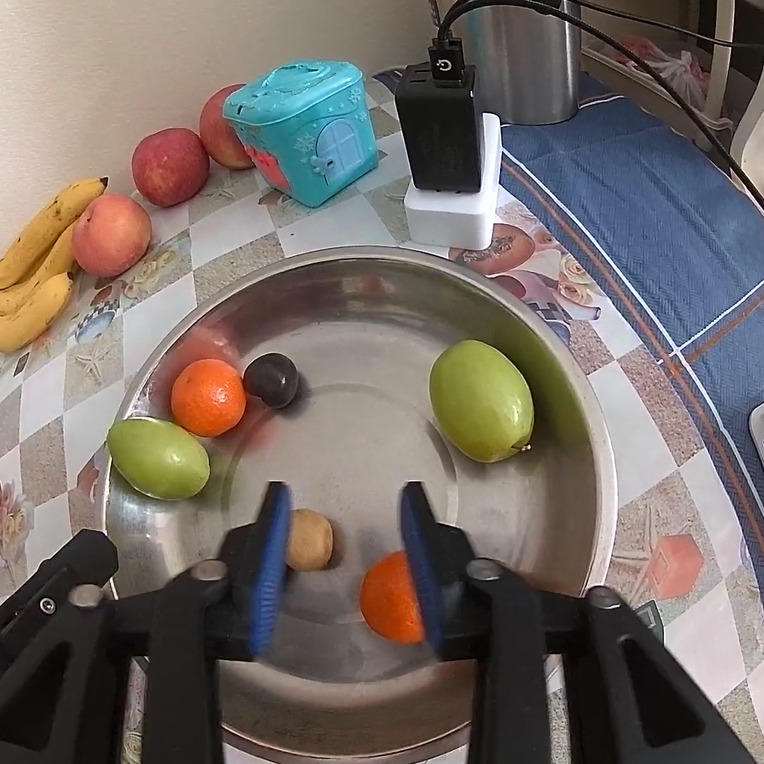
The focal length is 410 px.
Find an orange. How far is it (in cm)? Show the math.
Location: (208, 398)
Edge pixels: (208, 359), (208, 437)
Span in pixels = 437 − 359 = 78 px
True span ≈ 3.9 cm
Depth = focal length × true span / span in pixels = 410 × 3.9 / 78 = 20.5 cm
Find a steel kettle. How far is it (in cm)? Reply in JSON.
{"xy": [545, 64], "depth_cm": 21.4}
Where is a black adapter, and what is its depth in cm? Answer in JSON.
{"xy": [437, 91], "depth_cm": 14.7}
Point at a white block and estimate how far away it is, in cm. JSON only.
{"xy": [437, 218], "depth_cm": 20.8}
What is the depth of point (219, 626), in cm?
6.5
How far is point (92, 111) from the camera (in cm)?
28.6
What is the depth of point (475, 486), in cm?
16.7
